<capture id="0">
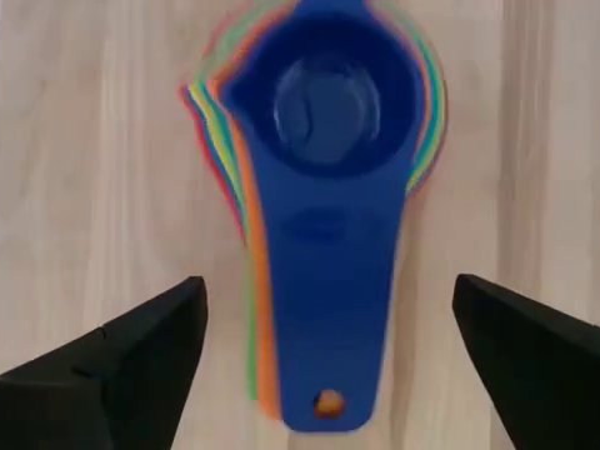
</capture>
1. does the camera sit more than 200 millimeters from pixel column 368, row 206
no
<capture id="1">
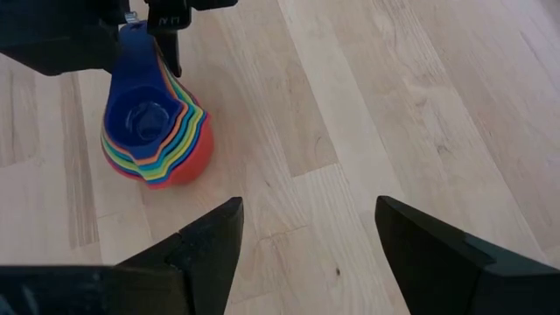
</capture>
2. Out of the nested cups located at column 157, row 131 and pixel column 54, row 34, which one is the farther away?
the nested cups located at column 157, row 131
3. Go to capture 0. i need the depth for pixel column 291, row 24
122 millimeters
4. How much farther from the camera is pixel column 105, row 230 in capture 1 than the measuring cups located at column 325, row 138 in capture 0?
135 millimeters
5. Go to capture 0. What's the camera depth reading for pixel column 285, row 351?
119 millimeters
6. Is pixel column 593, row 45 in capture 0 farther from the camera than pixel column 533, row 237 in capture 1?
no
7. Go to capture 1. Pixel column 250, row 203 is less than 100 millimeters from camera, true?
no
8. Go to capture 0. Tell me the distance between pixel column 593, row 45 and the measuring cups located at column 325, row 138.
170 millimeters
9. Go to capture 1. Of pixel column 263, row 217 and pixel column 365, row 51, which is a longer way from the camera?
pixel column 365, row 51
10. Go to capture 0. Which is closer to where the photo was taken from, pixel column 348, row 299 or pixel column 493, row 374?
pixel column 493, row 374
